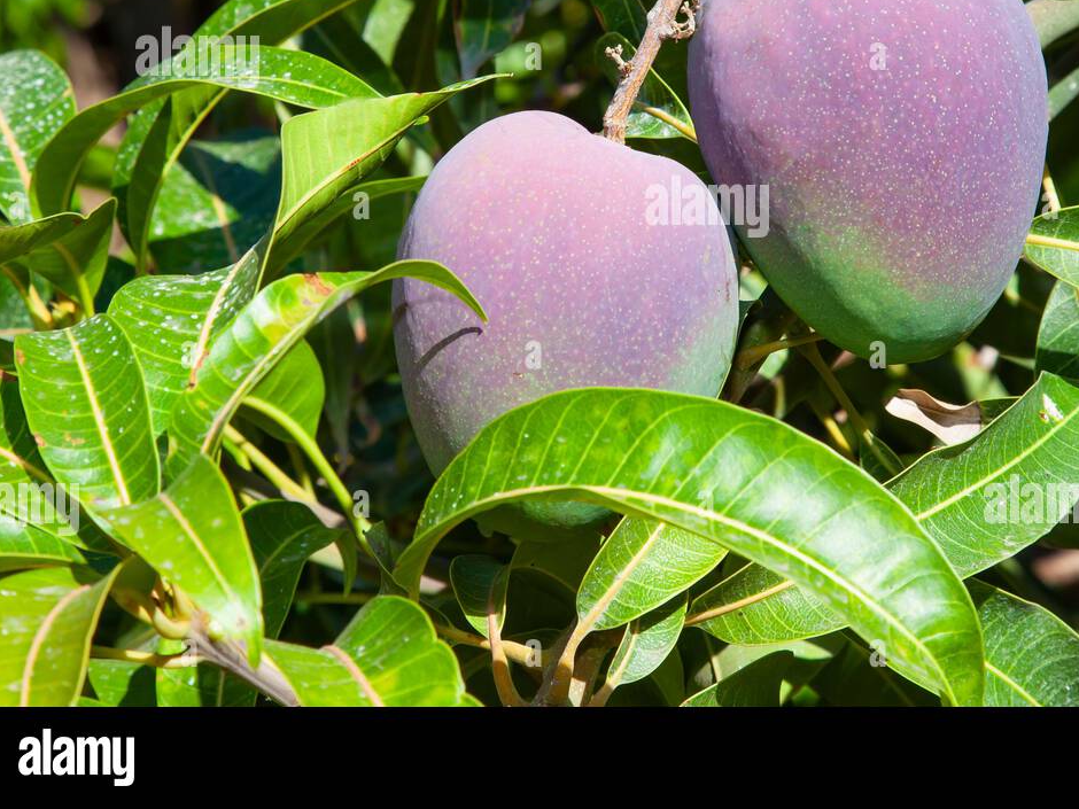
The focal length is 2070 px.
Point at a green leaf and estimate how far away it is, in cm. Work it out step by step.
Position in the image: (728, 510)
Endpoints: (487, 428), (975, 616)
Apparent span = √((975 − 487)² + (616 − 428)²) = 523 px
True span ≈ 12.1 cm
Depth = focal length × true span / apparent span = 2070 × 12.1 / 523 = 47.9 cm
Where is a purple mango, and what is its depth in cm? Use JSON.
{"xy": [877, 123], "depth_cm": 51.2}
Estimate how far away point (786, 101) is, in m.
0.515
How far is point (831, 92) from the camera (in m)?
0.513
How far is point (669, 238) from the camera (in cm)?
51.5
